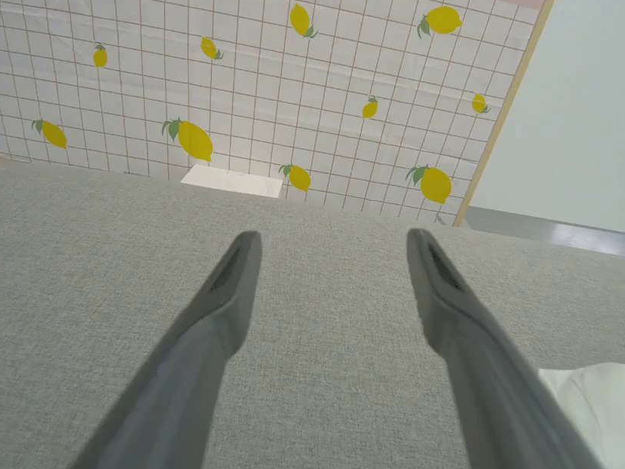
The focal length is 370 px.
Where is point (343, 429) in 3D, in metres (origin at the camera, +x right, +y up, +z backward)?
(0.017, -0.104, -0.204)

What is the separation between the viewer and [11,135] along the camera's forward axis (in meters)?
0.905

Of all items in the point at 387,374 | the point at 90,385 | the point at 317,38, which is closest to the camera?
the point at 90,385

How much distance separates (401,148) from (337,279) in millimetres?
647

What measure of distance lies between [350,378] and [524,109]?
1031 mm

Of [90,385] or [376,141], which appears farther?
[376,141]

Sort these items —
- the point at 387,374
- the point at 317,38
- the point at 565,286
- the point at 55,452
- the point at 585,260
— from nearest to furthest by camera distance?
1. the point at 55,452
2. the point at 387,374
3. the point at 565,286
4. the point at 585,260
5. the point at 317,38

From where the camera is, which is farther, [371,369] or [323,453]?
[371,369]

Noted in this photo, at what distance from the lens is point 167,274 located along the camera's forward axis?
0.282 meters

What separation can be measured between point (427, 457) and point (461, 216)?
85.5 cm

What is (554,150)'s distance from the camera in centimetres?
105.1

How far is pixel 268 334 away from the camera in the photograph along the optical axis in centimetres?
25.0

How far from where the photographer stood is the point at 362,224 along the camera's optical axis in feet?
1.282

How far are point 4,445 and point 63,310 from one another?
0.282ft

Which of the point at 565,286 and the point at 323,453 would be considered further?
the point at 565,286

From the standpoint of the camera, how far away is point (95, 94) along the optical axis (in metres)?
0.840

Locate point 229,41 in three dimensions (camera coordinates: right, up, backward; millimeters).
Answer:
(-174, 405, -765)

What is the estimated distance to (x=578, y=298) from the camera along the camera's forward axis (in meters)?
0.338

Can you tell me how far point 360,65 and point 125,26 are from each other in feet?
1.634

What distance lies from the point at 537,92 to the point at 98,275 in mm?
1107

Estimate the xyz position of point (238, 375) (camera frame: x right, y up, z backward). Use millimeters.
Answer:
(-43, -81, -221)

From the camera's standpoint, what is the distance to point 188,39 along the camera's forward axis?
767 mm

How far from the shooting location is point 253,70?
0.797 m
